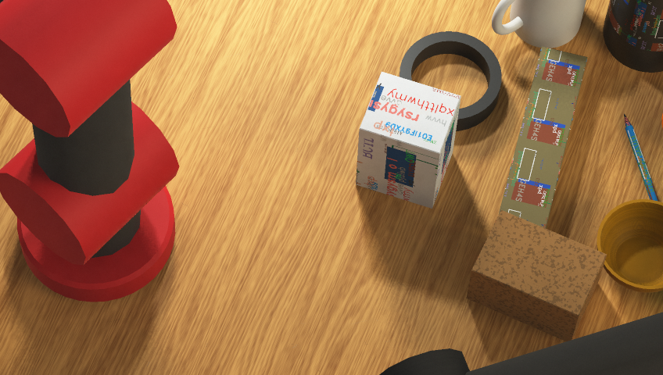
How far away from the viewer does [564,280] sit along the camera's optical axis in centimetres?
188.2

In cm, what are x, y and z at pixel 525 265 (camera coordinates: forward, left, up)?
(188.8, -17.3, -7.0)

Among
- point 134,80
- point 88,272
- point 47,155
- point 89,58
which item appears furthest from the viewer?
point 134,80

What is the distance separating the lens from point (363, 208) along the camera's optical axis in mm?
1981

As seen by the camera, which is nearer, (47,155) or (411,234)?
(47,155)

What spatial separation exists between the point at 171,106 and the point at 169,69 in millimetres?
41

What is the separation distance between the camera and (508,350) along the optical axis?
1.917 m

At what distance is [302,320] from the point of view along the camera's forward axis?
1.927 meters

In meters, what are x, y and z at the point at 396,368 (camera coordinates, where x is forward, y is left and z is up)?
(1.640, -0.050, -0.141)

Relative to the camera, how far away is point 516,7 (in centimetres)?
204.2

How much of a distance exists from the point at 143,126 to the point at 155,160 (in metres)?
0.032

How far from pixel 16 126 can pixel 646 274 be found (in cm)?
61.2

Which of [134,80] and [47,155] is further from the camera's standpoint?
[134,80]

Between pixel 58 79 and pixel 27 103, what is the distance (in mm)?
70

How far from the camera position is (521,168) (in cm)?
196.3

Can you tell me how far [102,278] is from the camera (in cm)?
190.4

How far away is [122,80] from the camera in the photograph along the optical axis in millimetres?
1625
